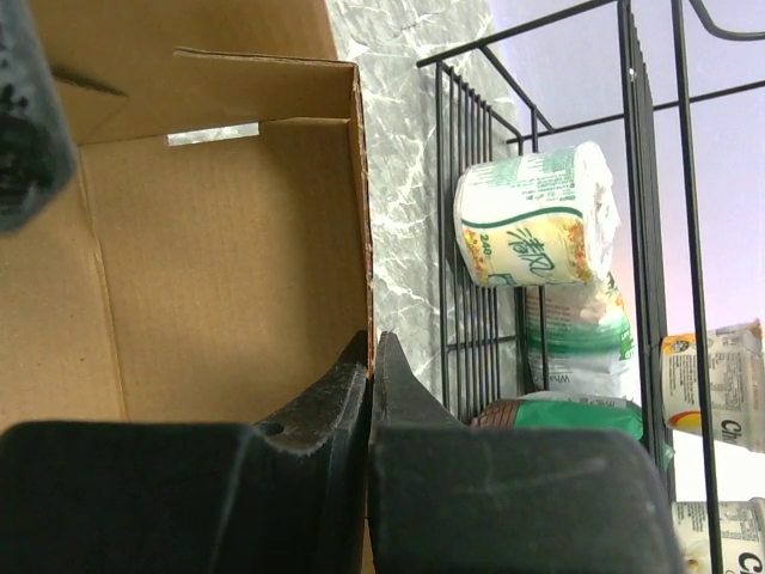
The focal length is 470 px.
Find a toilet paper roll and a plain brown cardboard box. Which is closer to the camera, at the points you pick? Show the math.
Toilet paper roll: pixel (534, 215), depth ≈ 31.6 cm
Plain brown cardboard box: pixel (189, 286), depth ≈ 15.5 cm
Depths: 15.5 < 31.6
Answer: plain brown cardboard box
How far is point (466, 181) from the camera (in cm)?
35.1
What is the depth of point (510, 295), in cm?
49.4
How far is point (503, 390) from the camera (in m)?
0.458
